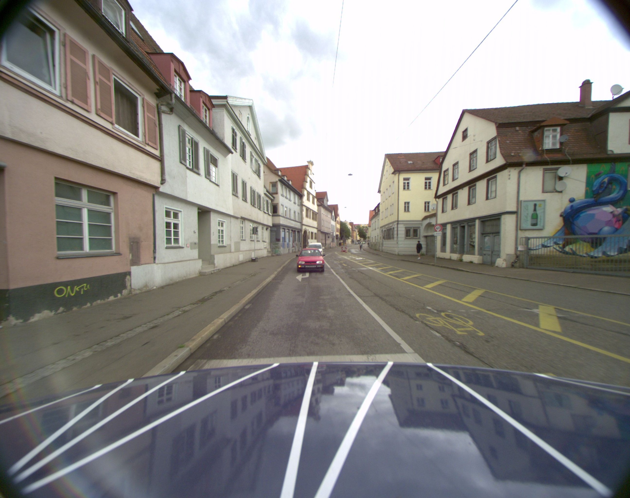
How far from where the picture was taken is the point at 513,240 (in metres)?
14.3

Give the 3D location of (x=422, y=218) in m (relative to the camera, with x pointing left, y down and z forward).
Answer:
(-13.72, -4.27, 28.53)

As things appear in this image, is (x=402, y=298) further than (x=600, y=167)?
No

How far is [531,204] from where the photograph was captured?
14.0 meters

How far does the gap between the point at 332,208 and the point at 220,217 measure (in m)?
55.2

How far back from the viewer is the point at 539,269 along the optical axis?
13271 mm

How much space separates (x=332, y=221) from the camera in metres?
65.6

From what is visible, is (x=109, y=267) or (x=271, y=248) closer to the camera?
(x=109, y=267)

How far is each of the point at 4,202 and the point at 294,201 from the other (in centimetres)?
3012

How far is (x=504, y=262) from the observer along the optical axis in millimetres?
14438

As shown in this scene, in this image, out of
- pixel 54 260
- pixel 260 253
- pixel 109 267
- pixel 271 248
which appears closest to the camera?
pixel 54 260

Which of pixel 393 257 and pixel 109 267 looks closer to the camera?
pixel 109 267

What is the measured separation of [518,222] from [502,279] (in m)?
5.10

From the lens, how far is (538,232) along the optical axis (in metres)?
14.1

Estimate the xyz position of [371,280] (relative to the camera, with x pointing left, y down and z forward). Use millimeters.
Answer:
(-2765, 1462, 11090)

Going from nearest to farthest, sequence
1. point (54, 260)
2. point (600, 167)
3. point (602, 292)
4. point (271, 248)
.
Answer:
point (54, 260) < point (602, 292) < point (600, 167) < point (271, 248)

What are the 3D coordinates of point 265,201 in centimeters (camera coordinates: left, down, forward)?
(559, -552, 2447)

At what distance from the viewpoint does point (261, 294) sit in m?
8.29

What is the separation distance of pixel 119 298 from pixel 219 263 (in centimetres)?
649

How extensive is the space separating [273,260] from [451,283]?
1525 cm

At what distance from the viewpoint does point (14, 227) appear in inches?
170

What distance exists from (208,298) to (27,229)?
13.7ft

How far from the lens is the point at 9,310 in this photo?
4.20 metres
